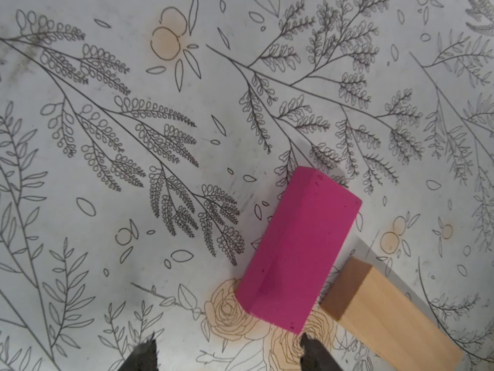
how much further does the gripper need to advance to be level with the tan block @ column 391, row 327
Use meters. 0.032 m
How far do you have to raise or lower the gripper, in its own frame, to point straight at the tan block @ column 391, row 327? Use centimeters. down 2.9 cm
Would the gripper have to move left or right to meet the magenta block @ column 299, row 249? right
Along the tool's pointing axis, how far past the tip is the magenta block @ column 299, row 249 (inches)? 1.2 in
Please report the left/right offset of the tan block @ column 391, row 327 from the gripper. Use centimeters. right 8.2 cm
